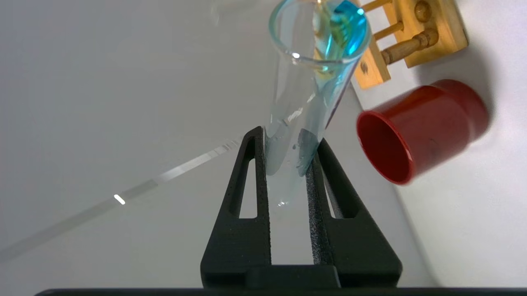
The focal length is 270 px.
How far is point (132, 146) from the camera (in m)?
0.423
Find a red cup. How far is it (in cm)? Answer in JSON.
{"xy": [419, 127], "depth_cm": 22.8}
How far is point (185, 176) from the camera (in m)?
0.435
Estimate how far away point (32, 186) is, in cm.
41.4
